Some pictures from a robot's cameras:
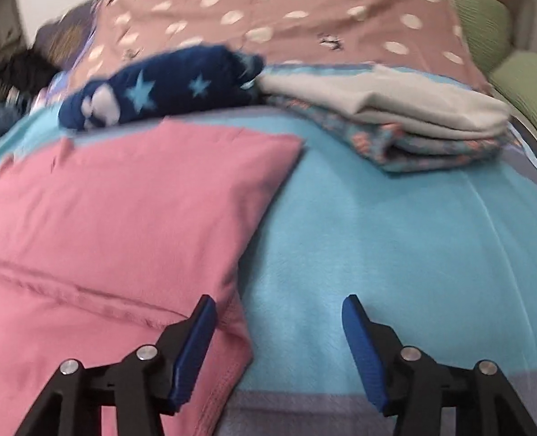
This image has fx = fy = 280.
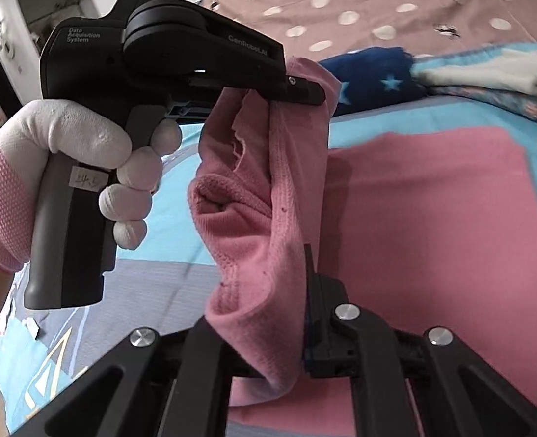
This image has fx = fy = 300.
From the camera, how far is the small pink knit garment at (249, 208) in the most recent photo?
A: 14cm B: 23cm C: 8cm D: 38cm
A
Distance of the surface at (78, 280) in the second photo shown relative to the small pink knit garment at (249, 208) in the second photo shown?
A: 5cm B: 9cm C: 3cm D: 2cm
B
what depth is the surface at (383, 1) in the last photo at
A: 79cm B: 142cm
A
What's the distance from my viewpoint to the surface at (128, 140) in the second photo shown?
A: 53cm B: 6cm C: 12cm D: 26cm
C
